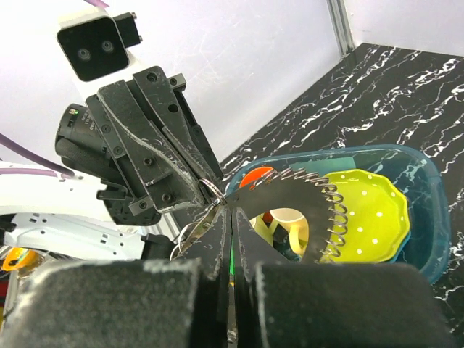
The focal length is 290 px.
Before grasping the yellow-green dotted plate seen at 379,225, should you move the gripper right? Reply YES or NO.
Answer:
YES.
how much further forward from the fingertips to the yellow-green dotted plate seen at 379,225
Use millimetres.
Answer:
150 mm.
